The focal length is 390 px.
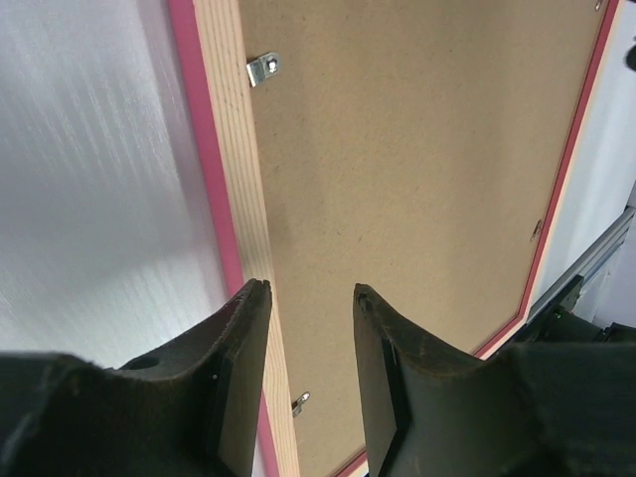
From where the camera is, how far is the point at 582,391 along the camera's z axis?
1.27 inches

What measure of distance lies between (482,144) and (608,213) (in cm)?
46.6

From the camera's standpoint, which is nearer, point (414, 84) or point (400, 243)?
point (414, 84)

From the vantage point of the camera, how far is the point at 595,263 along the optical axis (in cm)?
64.2

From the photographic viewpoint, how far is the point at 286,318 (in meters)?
0.20

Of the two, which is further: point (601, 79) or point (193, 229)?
point (601, 79)

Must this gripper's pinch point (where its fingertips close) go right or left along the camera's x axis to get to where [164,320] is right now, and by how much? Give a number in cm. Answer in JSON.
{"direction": "left", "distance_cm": 6.0}

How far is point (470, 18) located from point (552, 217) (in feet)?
0.81

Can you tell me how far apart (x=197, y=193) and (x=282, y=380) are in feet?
0.35

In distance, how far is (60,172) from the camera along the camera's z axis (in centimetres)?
11.7

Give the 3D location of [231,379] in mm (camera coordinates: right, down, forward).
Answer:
(-18, 28, 78)

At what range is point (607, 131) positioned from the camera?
16.80 inches

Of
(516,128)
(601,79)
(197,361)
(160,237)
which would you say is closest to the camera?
(197,361)

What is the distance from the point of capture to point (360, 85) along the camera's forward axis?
0.548 feet

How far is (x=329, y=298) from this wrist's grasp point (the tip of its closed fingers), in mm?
64

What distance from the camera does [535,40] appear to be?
0.792ft

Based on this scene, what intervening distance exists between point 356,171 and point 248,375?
0.377 feet

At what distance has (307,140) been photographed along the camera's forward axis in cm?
16.1

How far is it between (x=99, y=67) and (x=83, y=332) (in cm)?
9.1

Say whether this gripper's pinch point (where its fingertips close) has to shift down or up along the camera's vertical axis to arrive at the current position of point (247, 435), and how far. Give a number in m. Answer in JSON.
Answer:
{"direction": "down", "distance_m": 0.032}

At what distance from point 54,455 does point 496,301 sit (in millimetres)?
394

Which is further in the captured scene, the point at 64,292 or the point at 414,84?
the point at 414,84

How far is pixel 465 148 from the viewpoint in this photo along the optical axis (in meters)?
0.24

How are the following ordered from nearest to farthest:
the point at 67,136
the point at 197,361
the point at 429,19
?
the point at 197,361 → the point at 67,136 → the point at 429,19

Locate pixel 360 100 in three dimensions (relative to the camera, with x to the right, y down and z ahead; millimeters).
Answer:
(18, -61, 170)

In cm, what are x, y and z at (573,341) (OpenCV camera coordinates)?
(34.7, 13.7, 52.6)

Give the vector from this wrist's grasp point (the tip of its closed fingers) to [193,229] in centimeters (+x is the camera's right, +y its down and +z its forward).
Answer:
(-4.6, -2.3, 0.3)
